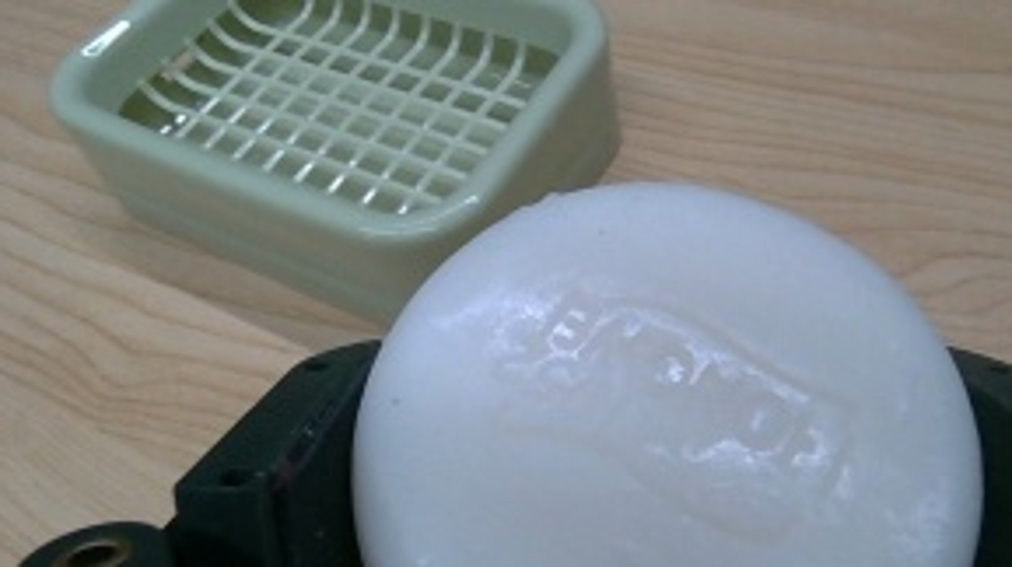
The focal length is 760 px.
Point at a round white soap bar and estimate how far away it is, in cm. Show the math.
Position in the image: (670, 460)
Edge pixels: (355, 483), (978, 483)
Size in the image = 978 - 355 = 623 px
Real size: about 6.2 cm
Distance from the camera = focal length * real size / size in the image = 760 * 6.2 / 623 = 7.6 cm
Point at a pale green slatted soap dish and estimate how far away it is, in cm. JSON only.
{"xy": [334, 99], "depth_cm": 19.2}
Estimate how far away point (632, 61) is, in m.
0.214
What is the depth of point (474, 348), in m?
0.078
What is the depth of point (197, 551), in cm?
6.7
